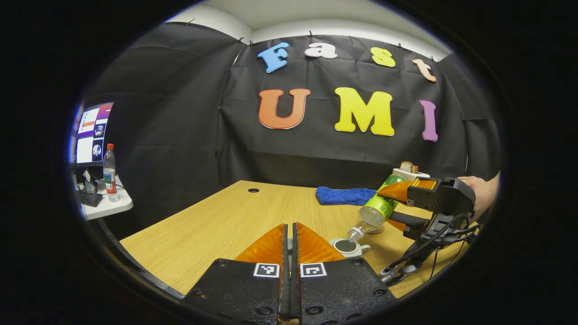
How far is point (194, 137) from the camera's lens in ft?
2.337

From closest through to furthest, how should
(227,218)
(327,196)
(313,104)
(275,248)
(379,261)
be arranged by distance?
(275,248)
(379,261)
(227,218)
(327,196)
(313,104)

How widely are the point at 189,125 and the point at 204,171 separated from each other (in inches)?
13.33

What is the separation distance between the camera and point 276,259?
3.12 inches

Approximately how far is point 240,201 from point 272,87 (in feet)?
2.642

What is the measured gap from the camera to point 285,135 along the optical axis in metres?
0.788

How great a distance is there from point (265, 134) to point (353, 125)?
19.76 inches

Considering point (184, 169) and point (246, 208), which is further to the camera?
point (184, 169)

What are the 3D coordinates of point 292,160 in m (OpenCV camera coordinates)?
(0.020, -0.034, 0.771)

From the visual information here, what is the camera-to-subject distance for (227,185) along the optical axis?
2.911 ft

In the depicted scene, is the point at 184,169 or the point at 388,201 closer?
the point at 388,201

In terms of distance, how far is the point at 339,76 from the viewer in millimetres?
698

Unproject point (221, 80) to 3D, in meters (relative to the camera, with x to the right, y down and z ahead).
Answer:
(-0.486, -0.695, 0.777)

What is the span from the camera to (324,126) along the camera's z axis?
29.22 inches

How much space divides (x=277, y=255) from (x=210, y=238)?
0.286m

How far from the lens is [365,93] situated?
663 millimetres

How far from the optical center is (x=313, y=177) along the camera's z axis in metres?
0.765

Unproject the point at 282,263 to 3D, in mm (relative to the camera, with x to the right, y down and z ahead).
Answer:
(-4, 73, 75)

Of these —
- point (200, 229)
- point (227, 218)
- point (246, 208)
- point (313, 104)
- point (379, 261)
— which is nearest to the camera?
point (379, 261)

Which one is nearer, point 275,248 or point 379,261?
point 275,248

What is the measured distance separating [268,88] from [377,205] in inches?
37.31

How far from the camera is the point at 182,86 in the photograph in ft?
1.804

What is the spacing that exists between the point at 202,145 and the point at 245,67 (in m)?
0.739
